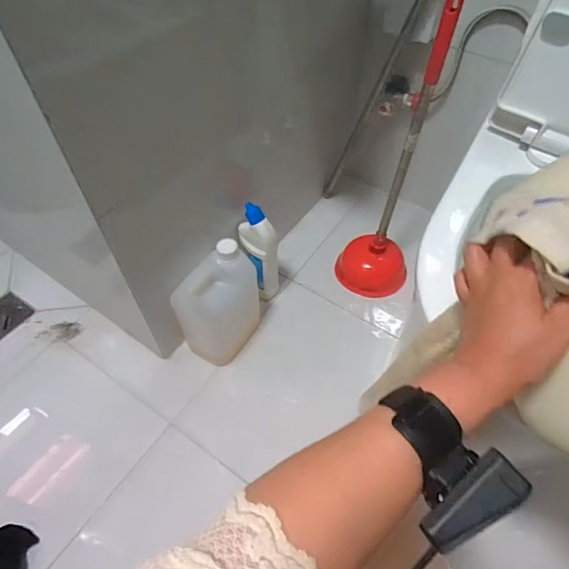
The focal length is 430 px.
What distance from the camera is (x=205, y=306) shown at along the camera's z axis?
2.400ft

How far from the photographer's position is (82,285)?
0.94 meters

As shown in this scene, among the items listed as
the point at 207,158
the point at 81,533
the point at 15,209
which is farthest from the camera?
the point at 15,209

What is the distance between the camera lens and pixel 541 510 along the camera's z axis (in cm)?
70.2

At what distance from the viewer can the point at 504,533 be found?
702mm

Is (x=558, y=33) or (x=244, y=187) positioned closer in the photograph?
(x=558, y=33)

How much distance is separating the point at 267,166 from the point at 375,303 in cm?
39.1

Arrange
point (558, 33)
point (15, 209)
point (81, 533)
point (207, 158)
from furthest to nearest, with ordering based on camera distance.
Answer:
point (15, 209) → point (207, 158) → point (81, 533) → point (558, 33)

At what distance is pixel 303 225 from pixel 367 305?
0.26 m

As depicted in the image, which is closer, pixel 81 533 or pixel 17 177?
pixel 81 533

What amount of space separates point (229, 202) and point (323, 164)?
0.979 feet

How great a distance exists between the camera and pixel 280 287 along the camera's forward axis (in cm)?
95.5

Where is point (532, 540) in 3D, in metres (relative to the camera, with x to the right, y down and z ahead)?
(0.402, 0.415, 0.690)

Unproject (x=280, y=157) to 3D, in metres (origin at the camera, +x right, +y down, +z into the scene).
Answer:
(-0.010, -0.287, 0.962)

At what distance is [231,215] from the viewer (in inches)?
35.00

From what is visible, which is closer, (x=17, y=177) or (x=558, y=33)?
(x=558, y=33)

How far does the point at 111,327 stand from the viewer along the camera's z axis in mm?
897

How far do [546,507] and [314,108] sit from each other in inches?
35.41

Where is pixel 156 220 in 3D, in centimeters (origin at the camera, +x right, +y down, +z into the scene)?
(-21.8, -10.9, 72.7)

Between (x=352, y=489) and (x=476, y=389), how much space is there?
109 millimetres

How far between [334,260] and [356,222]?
0.13m

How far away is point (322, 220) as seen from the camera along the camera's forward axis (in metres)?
1.07

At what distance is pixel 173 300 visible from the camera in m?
0.73
